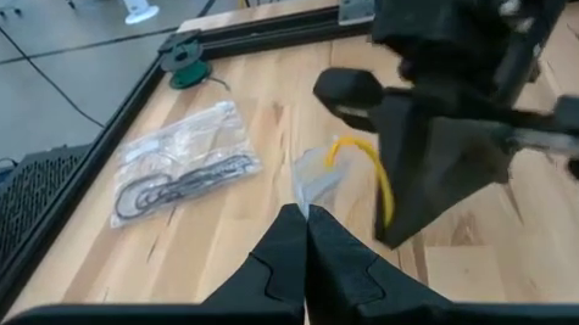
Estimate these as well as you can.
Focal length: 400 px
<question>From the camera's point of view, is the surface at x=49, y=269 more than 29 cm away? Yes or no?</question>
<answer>yes</answer>
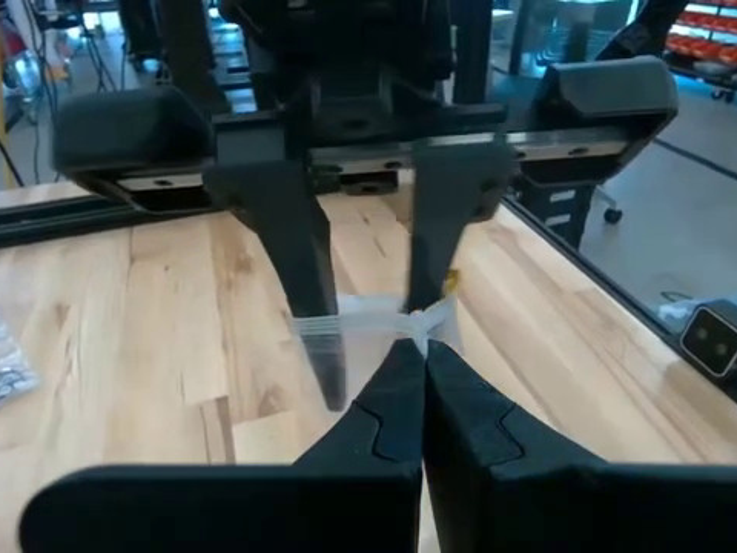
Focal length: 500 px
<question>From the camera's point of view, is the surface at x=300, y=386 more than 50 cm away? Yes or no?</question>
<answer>no</answer>
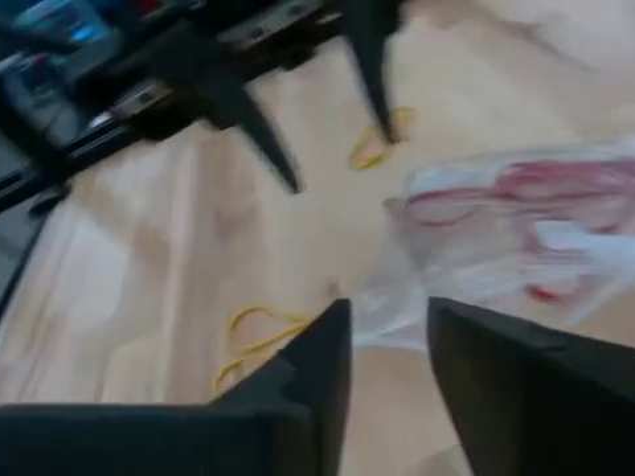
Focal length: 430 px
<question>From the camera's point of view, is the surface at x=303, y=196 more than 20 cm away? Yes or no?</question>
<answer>yes</answer>
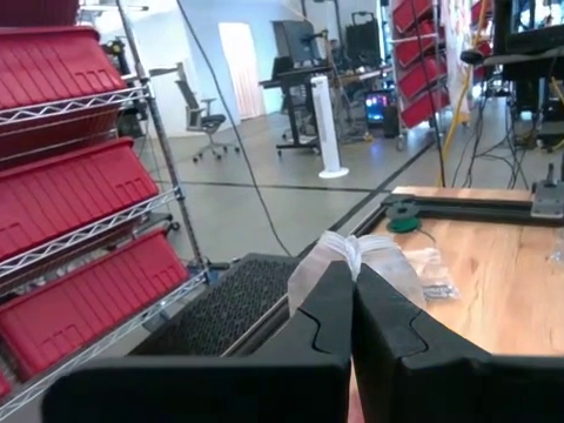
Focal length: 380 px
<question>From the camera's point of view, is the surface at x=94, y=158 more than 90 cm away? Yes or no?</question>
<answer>yes</answer>
